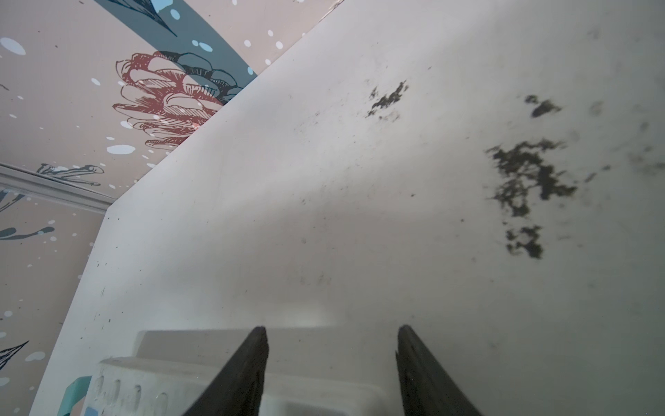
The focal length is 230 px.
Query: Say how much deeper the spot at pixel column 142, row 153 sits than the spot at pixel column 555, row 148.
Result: 40.2 centimetres
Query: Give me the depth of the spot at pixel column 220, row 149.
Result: 29.2 centimetres
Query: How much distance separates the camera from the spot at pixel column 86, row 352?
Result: 35.9 centimetres
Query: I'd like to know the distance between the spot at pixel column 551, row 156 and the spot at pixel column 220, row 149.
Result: 30.5 centimetres
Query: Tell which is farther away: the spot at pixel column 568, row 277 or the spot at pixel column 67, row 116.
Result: the spot at pixel column 67, row 116
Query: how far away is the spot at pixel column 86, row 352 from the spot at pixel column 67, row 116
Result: 37.4 centimetres
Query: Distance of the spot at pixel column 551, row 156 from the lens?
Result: 9.3 centimetres
